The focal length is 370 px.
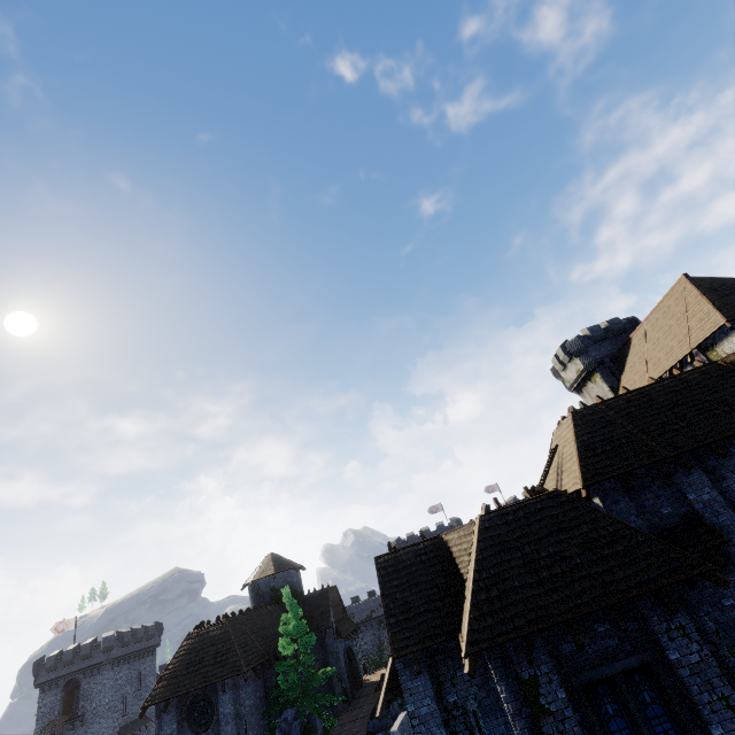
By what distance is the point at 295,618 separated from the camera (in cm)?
2736

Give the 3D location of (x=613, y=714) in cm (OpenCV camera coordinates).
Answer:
(633, 892, 944)

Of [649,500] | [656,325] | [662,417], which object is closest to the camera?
[649,500]

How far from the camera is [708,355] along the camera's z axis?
2450 cm

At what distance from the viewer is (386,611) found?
1405 cm

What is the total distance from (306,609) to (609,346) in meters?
40.4

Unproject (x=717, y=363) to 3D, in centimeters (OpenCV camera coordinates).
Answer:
(1619, -19, 1702)

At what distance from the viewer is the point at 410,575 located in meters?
14.8

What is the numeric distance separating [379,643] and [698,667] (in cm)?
5914

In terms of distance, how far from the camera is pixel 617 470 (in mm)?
14109

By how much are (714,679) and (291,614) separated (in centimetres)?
2576

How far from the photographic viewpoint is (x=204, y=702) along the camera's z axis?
2375 centimetres

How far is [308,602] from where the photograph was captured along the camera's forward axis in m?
36.4

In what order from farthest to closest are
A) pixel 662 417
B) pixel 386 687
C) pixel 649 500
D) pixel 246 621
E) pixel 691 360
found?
pixel 246 621, pixel 691 360, pixel 662 417, pixel 649 500, pixel 386 687

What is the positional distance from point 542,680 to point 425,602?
15.8 ft

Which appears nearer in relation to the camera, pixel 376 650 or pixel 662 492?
pixel 662 492

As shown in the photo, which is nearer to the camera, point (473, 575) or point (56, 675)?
point (473, 575)

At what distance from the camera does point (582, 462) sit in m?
14.9

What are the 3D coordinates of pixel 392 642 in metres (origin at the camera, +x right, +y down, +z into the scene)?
(0.88, 9.80, 13.09)

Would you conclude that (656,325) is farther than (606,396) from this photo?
No

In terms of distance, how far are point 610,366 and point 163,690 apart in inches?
1778

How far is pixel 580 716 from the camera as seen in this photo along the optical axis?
9453 mm

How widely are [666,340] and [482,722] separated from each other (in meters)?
28.9
